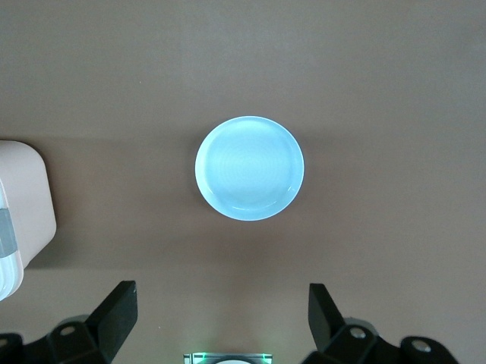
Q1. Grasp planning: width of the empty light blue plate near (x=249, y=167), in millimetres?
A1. About 187 millimetres.

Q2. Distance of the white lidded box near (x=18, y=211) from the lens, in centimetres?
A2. Approximately 40.9 centimetres.

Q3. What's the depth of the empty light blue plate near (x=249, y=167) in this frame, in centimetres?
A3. The empty light blue plate near (x=249, y=167) sits about 51.3 centimetres away.

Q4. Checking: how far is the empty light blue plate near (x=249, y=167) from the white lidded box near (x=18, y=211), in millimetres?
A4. About 349 millimetres, straight-line.

